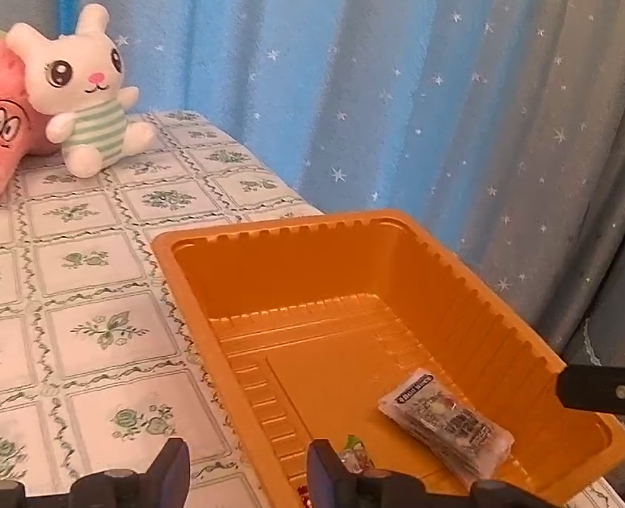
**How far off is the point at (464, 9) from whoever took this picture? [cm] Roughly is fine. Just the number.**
85

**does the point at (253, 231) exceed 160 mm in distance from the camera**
Yep.

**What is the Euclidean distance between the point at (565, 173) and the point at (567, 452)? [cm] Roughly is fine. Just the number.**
88

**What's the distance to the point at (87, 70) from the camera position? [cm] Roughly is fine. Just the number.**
49

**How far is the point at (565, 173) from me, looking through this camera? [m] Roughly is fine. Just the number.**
1.02

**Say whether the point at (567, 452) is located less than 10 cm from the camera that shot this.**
Nope.

